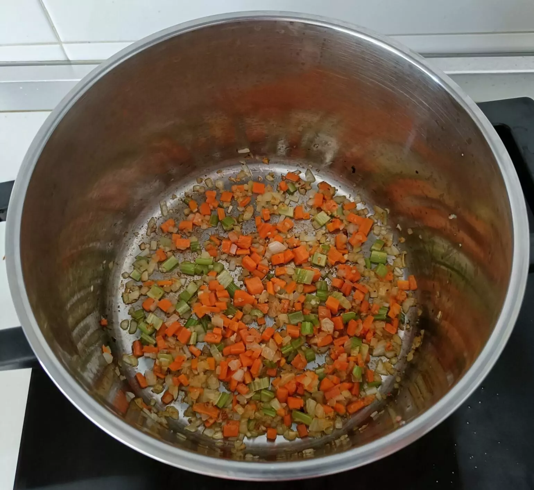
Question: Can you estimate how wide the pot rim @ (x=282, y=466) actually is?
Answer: 21.4 cm

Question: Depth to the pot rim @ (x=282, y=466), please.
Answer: 26.4 cm

